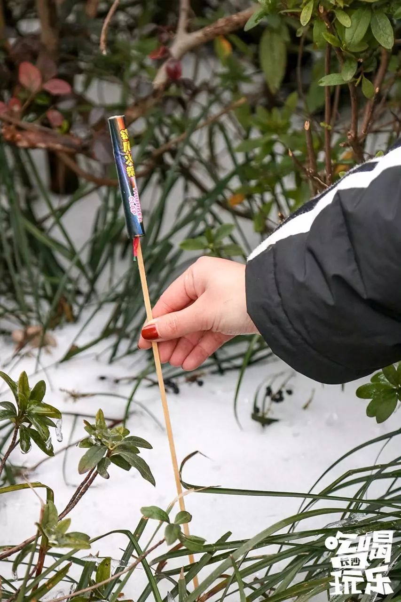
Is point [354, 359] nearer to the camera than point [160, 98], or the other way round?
point [354, 359]
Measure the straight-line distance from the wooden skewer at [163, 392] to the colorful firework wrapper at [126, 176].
about 6.8 in
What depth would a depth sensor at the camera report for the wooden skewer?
about 30.9 in
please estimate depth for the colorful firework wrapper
about 30.6 in
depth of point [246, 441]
about 40.2 in
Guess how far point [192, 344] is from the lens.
about 35.2 in
